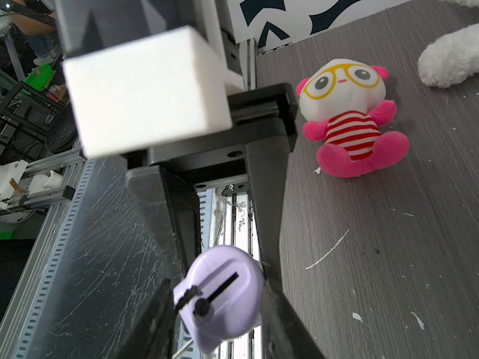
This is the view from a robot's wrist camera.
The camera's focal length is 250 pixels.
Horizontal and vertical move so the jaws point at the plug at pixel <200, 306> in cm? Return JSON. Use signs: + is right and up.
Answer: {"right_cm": -1.0, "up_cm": -1.2}
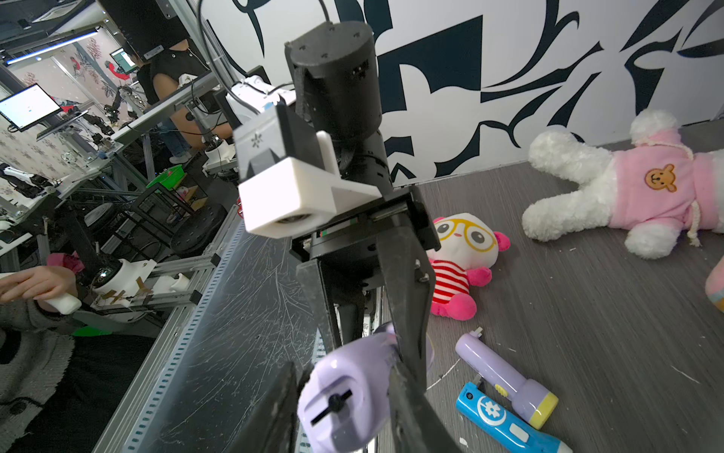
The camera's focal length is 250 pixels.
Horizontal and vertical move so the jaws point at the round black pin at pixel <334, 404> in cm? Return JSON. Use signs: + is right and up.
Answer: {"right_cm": -0.6, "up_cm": -2.0}
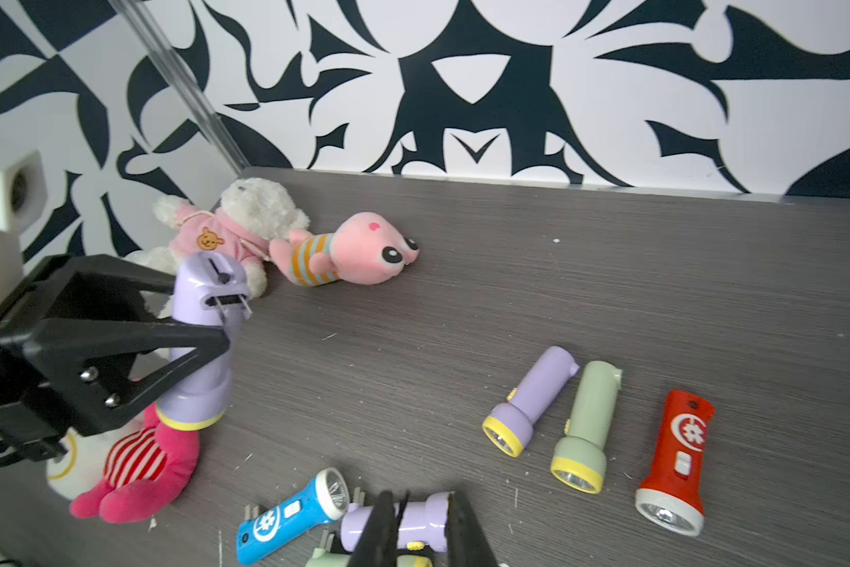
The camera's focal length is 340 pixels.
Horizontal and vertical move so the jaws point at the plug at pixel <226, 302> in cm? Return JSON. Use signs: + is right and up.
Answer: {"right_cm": -11.9, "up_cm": 0.3}
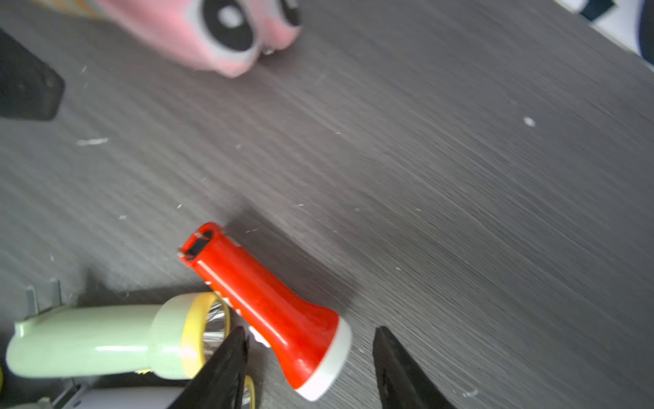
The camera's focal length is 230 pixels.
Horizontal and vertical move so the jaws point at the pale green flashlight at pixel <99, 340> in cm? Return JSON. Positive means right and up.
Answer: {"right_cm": -13.0, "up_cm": -4.0}
